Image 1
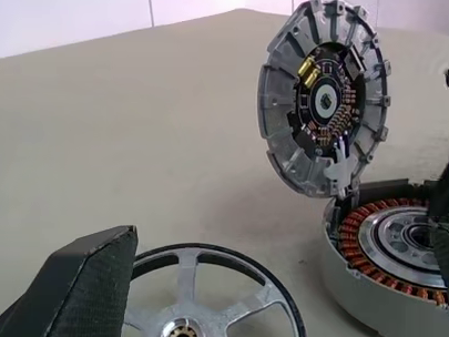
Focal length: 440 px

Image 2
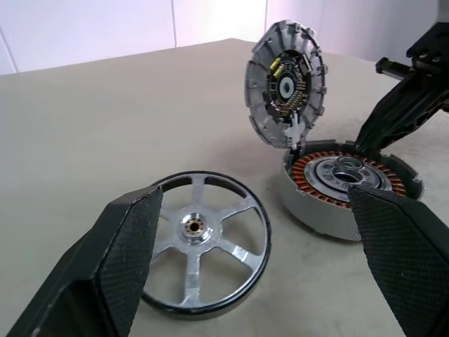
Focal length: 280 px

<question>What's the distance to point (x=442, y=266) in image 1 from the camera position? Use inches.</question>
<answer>3.7</answer>
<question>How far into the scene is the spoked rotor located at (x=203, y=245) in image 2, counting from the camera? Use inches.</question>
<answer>5.5</answer>
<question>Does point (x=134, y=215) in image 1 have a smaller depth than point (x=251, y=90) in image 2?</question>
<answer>No</answer>
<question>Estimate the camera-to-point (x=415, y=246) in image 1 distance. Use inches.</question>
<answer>7.1</answer>
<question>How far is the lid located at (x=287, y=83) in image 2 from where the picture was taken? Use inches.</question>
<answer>8.0</answer>
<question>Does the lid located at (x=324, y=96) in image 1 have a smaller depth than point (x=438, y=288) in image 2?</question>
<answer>No</answer>
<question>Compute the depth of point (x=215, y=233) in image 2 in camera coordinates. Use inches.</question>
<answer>5.6</answer>
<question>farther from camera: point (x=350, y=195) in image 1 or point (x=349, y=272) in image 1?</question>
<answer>point (x=350, y=195) in image 1</answer>
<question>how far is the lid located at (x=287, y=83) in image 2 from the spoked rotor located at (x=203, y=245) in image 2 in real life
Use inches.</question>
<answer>5.2</answer>
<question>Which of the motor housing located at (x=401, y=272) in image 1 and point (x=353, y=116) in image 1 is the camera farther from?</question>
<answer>point (x=353, y=116) in image 1</answer>
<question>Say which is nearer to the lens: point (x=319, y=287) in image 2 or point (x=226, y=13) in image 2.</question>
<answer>point (x=319, y=287) in image 2</answer>
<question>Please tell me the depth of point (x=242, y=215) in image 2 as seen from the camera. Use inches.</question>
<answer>7.6</answer>
